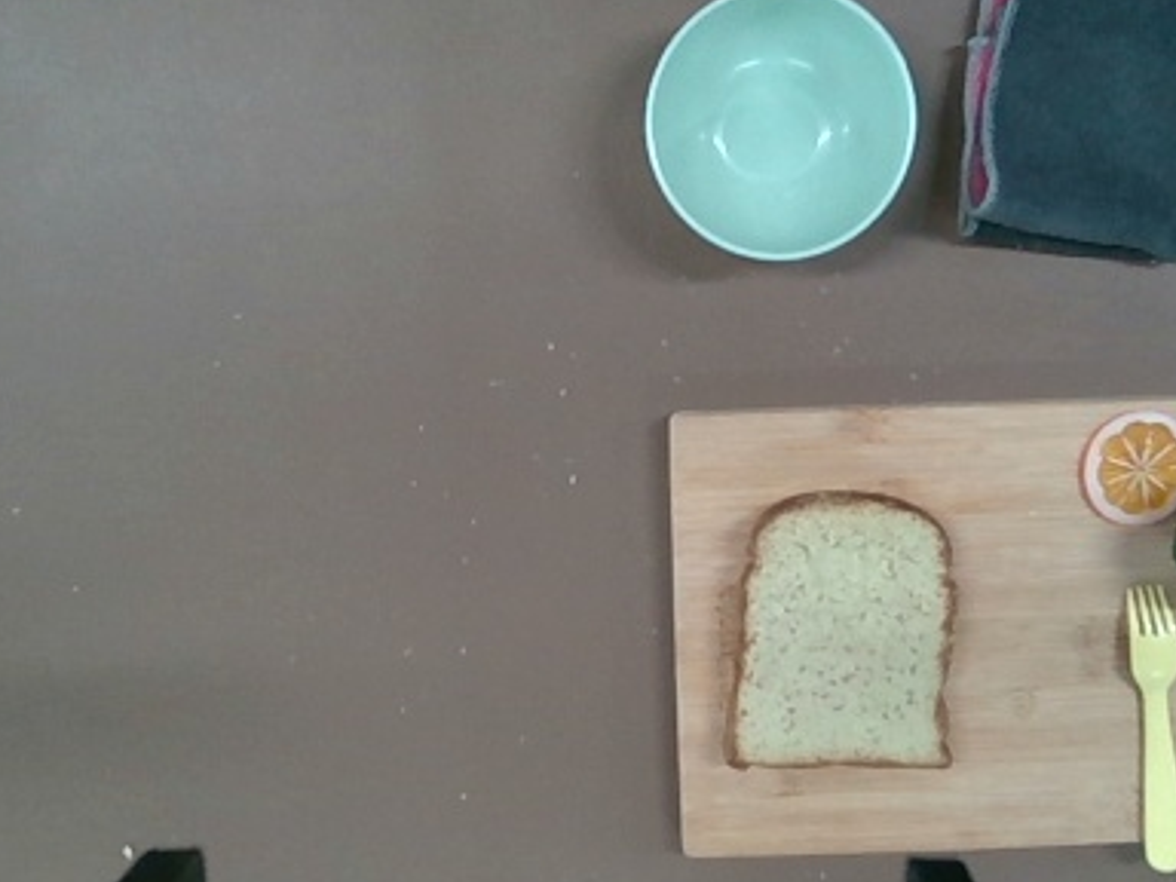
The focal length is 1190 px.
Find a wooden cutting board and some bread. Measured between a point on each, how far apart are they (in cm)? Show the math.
Wooden cutting board: pixel (1042, 696), depth ≈ 61.2 cm
Bread: pixel (852, 589), depth ≈ 58.0 cm
Gap in the image plane ≈ 12.0 cm
Depth gap = 61.2 - 58.0 = 3.2 cm
Distance = √(gap in the image plane² + depth gap²) = √(12.0² + 3.2²) = 12.4 cm
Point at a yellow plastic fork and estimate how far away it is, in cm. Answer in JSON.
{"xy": [1149, 620], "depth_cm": 59.4}
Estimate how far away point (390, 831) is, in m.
0.644
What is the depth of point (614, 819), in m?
0.641
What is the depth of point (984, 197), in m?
0.542
